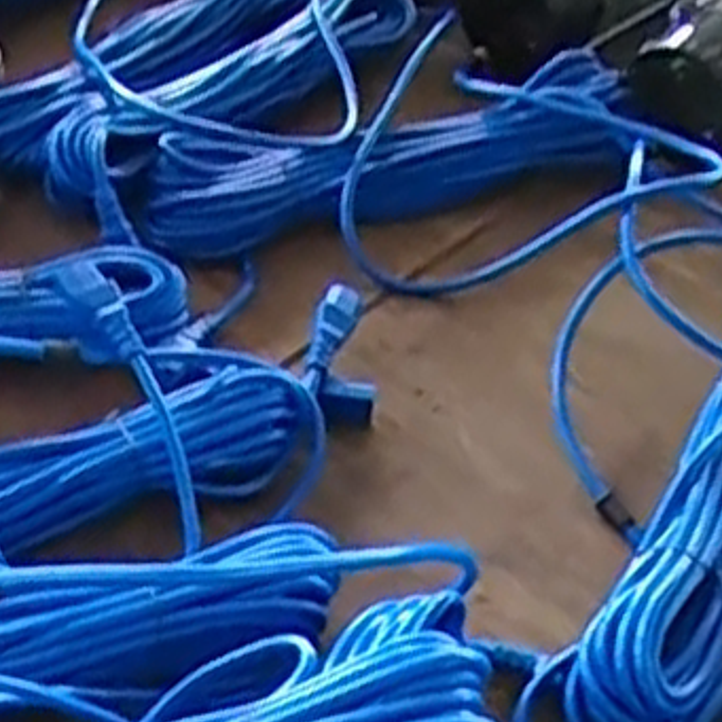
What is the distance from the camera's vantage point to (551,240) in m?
0.911

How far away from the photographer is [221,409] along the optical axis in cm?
74.7

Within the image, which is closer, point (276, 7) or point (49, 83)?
point (49, 83)

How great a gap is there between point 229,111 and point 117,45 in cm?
10.4

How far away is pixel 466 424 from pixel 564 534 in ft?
0.305

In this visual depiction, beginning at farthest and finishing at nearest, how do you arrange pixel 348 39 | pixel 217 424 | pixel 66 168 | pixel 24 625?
pixel 348 39, pixel 66 168, pixel 217 424, pixel 24 625

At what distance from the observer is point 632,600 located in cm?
66.5

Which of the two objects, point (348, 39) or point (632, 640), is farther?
point (348, 39)

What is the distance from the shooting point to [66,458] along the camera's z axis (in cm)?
71.6

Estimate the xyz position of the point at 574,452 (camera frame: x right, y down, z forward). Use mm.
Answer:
(122, 52, 809)

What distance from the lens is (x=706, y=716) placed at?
0.655 m

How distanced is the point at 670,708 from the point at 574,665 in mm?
48

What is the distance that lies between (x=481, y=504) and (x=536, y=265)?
7.59 inches

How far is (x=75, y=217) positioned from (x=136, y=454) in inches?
9.90

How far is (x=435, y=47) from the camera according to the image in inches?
41.82

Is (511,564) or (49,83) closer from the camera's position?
(511,564)

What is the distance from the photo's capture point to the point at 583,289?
86.4 centimetres

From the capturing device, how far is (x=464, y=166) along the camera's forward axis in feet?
3.209

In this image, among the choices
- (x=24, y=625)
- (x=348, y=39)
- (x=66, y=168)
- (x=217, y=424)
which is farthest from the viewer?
(x=348, y=39)

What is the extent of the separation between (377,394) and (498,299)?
124mm

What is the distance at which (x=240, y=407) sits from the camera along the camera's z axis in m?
0.751

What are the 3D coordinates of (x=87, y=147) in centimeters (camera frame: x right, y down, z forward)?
(-17.4, -13.6, 87.8)

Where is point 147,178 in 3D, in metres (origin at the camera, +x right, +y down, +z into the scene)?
(-0.144, -0.123, 0.933)
